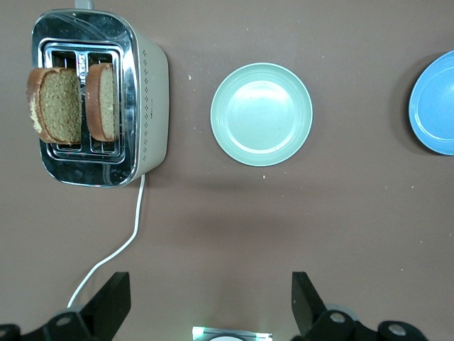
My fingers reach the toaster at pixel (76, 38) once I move 19.8 centimetres to the left, 22.6 centimetres up and 22.6 centimetres forward.
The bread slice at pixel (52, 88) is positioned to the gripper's left.
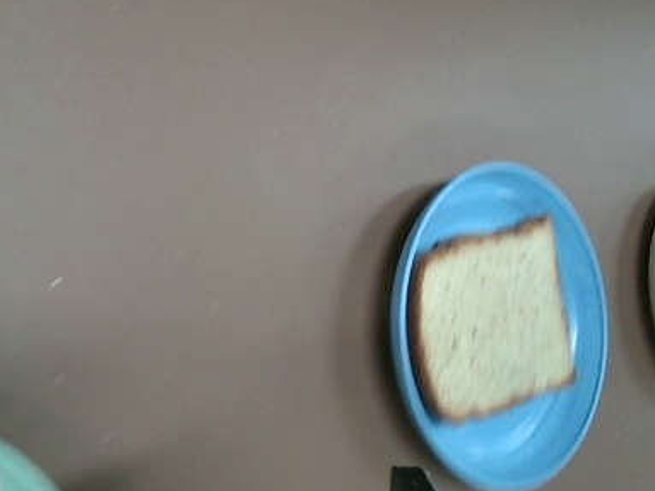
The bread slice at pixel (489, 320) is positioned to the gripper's right.
